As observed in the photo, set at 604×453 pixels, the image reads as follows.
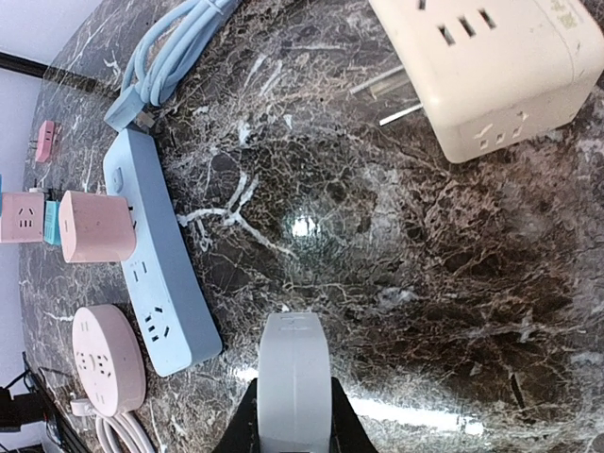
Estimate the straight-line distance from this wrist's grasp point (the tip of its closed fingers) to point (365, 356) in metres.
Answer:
0.051

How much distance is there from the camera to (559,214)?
0.307 feet

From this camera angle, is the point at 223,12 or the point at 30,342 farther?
the point at 30,342

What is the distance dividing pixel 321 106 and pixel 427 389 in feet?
0.459

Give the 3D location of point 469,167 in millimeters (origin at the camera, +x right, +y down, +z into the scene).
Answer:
(70, -24, 114)

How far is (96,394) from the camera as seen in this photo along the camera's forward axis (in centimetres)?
22.6

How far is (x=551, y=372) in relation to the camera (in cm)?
9.0

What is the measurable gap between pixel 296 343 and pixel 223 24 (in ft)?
0.706

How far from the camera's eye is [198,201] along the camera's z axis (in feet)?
0.642

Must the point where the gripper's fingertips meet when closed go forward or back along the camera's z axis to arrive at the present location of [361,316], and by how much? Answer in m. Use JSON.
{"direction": "forward", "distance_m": 0.042}

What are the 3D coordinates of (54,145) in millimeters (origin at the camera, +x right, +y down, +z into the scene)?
(-384, -131, 410)

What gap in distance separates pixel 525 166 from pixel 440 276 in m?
0.056

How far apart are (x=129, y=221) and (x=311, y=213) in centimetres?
11.7

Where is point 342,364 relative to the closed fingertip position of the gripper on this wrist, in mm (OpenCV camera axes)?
(22, 12, 46)

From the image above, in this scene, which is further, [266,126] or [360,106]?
[266,126]

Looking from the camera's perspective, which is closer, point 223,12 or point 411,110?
point 411,110

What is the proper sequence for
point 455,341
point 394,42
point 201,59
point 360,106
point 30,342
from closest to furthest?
point 394,42 < point 455,341 < point 360,106 < point 201,59 < point 30,342

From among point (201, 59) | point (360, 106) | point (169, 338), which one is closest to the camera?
point (360, 106)

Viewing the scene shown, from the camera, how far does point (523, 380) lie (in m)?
0.096

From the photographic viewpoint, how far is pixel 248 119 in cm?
17.7

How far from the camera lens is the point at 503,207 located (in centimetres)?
10.6

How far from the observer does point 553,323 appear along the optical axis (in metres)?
0.092

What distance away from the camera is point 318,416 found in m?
0.062

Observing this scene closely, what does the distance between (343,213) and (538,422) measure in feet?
0.419

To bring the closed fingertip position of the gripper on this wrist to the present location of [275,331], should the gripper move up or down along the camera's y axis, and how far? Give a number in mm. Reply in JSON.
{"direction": "up", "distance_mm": 25}

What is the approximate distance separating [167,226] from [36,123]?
0.638 m

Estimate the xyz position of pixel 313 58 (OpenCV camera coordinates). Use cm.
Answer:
(1.1, -9.0, 15.6)
